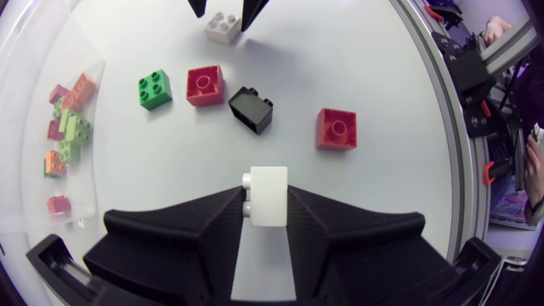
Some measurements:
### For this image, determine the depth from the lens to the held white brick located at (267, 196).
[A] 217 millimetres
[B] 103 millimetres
B

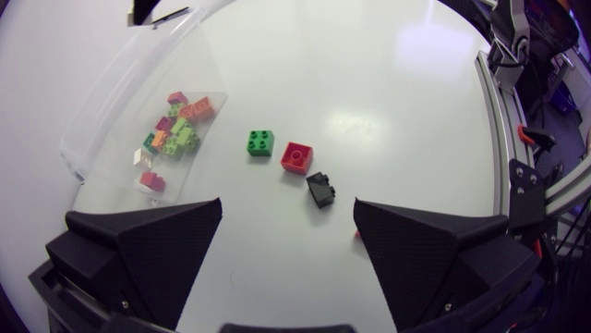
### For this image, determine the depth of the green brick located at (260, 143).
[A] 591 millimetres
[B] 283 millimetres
B

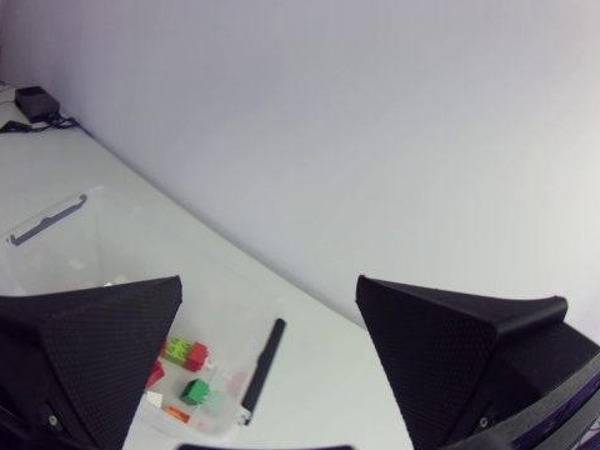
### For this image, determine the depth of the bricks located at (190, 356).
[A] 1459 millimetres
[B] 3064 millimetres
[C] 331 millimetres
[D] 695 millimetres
C

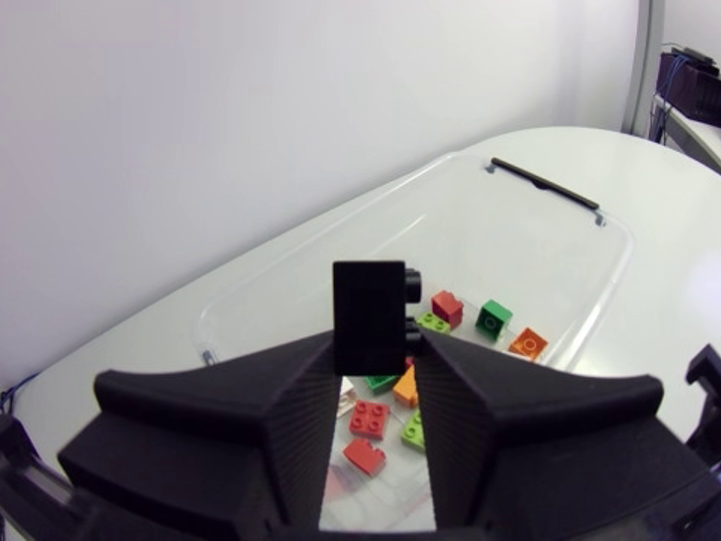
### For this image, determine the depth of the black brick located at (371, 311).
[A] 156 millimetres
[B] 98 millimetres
B

